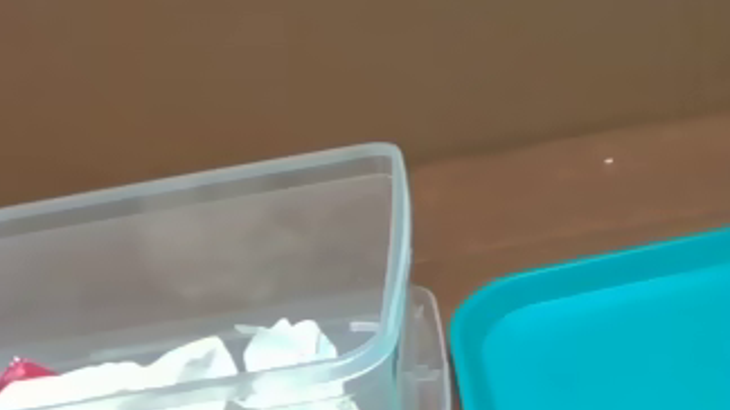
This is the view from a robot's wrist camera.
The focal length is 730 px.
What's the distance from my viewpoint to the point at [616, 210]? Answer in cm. Close to 48 centimetres.
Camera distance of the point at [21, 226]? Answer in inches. About 17 inches from the camera.
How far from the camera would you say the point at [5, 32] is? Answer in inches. Roughly 23 inches.
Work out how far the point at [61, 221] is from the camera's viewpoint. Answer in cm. The depth is 42 centimetres.
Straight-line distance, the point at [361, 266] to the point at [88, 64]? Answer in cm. They're about 31 centimetres apart.
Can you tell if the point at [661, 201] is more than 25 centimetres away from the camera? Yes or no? yes
